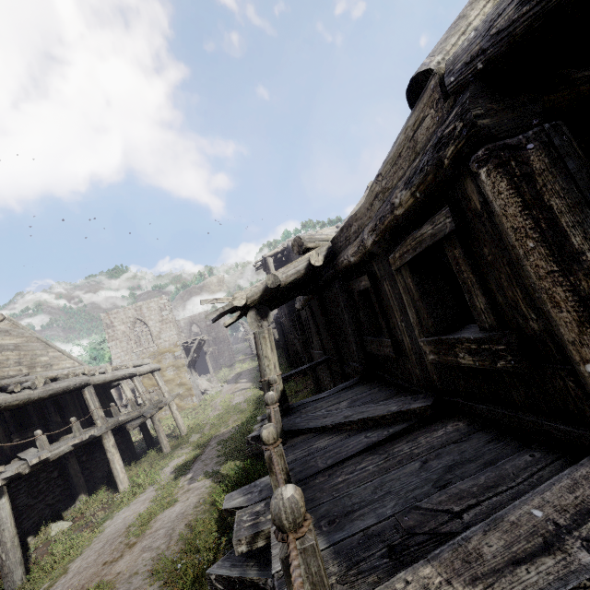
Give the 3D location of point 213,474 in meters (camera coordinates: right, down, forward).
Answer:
(-2.68, 5.88, 9.68)

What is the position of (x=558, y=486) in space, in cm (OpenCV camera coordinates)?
(159, 115, 178)

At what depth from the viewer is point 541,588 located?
4.43 feet

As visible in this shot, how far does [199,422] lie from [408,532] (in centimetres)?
2074

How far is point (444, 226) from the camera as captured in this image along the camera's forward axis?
2602 millimetres

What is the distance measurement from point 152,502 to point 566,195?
12106mm

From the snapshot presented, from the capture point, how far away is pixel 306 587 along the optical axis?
1.48m

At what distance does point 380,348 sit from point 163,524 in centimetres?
733

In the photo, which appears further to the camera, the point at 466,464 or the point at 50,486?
the point at 50,486

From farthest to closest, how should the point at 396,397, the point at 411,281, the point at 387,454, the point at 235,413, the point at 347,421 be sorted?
the point at 235,413 → the point at 396,397 → the point at 347,421 → the point at 411,281 → the point at 387,454

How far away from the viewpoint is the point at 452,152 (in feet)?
7.54

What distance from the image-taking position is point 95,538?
8.20m

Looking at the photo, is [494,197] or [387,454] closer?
[494,197]

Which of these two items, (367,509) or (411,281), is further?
(411,281)

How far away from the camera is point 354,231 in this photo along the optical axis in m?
5.00

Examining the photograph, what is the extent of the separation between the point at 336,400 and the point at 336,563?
3602mm

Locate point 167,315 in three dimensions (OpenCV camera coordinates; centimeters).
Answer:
(-1271, 206, 2936)

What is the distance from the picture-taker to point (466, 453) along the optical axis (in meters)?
2.63

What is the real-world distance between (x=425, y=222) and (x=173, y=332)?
97.1 feet

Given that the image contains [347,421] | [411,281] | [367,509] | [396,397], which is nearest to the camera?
[367,509]

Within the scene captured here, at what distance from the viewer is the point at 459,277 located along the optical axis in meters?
2.71

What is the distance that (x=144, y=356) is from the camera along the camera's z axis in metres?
28.2

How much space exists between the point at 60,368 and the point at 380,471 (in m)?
17.7
